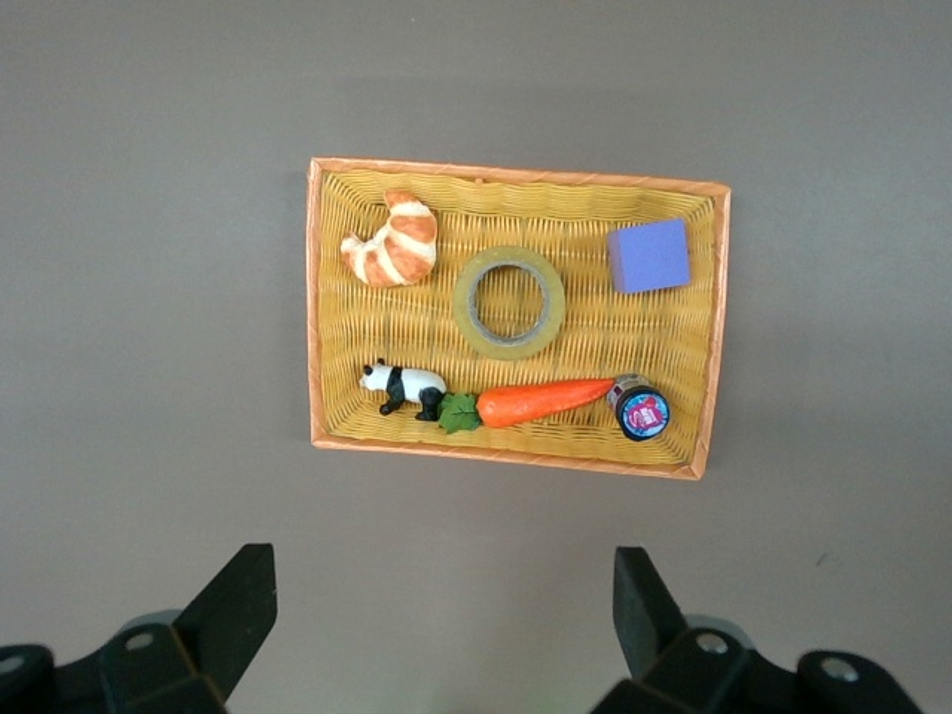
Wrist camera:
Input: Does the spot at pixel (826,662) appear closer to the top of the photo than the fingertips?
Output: No.
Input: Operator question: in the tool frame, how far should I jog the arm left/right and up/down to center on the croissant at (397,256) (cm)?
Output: Move 7.1 centimeters to the left and 13.1 centimeters up.
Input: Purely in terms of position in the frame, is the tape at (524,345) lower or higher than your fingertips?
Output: The tape at (524,345) is higher in the frame.
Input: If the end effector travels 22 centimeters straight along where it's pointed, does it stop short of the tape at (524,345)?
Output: Yes.
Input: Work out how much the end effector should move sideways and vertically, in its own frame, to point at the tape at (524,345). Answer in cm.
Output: To line the gripper up with the tape at (524,345) in its own frame, it should move 5.3 centimeters to the right and 4.4 centimeters up.
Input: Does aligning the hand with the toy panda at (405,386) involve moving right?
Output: No.
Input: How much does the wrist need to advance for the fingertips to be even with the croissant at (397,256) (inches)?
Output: The croissant at (397,256) is 16.1 inches ahead.
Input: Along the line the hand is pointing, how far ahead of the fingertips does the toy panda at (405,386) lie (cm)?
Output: Something like 43.6 centimeters.
